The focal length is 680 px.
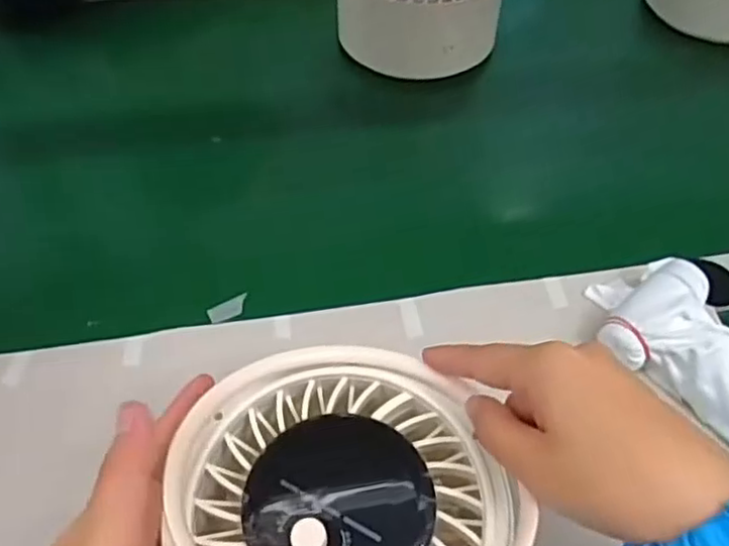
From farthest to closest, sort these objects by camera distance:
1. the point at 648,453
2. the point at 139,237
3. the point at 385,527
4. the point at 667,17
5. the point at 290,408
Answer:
the point at 139,237 → the point at 667,17 → the point at 290,408 → the point at 385,527 → the point at 648,453

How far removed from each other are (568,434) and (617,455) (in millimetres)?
17

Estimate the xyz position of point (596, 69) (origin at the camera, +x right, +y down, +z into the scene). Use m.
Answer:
(0.284, -0.250, 0.825)

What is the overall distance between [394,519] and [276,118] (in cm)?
80.9

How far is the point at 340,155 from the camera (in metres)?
1.028

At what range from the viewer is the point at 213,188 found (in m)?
1.010

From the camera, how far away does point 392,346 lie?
405 mm

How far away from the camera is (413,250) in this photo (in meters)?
1.056

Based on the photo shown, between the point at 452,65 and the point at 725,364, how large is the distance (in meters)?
0.339

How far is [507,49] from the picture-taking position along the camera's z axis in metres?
0.890

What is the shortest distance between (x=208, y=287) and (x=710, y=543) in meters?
0.901

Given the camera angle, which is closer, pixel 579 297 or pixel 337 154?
pixel 579 297

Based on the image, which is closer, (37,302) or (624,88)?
(624,88)

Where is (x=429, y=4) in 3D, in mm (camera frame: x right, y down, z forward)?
(52, -215, 541)

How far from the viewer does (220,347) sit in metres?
0.405

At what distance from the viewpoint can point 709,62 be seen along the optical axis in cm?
71.8

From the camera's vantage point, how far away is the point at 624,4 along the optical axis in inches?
29.96

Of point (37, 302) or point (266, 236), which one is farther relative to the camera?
point (266, 236)

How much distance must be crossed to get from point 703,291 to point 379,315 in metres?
0.191

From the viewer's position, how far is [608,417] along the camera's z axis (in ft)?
0.752

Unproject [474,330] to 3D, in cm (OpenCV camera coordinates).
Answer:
(6.7, 3.5, 41.6)

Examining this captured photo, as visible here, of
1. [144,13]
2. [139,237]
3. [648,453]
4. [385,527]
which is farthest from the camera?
[139,237]

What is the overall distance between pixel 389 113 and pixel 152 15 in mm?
346
